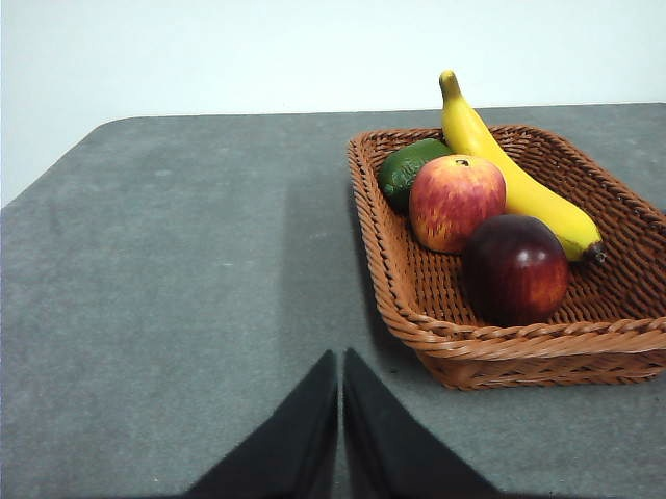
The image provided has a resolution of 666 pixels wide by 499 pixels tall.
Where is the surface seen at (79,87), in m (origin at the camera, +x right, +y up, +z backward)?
(-0.358, 0.223, -0.651)

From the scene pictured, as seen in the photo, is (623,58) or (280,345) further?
(623,58)

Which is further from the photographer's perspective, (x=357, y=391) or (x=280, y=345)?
(x=280, y=345)

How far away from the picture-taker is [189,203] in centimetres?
45.4

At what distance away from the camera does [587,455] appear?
9.10 inches

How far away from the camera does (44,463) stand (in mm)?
227

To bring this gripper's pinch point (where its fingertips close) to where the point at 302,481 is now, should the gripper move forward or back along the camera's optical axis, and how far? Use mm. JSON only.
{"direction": "back", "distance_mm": 49}

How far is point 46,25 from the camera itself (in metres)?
0.60

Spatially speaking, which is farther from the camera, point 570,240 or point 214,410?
point 570,240

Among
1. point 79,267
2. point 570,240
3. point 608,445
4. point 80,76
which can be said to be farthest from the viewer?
point 80,76

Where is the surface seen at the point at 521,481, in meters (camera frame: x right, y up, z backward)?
(0.084, -0.108, -0.220)

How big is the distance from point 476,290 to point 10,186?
0.74 metres

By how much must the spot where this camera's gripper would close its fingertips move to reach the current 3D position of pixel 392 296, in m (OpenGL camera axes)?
(0.025, 0.006, -0.114)

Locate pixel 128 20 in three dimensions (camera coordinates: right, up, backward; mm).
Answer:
(-273, 296, -610)

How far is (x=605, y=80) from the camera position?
708mm

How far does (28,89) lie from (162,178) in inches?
12.24

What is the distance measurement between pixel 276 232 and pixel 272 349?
141 mm

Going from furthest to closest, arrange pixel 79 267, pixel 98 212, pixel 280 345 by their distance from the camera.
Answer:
pixel 98 212, pixel 79 267, pixel 280 345

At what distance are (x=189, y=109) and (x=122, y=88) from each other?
0.09m

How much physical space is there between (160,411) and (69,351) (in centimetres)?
8.2

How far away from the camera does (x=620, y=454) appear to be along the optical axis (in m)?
0.23

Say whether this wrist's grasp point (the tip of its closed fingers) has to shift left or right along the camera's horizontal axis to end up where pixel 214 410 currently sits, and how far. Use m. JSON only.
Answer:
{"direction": "left", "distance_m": 0.068}

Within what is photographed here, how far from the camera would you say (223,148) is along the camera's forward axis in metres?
0.58

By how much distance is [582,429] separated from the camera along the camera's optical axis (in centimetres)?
24.4

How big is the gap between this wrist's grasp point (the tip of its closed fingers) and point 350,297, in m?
0.21

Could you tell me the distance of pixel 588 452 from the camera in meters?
0.23

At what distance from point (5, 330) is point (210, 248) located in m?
0.15
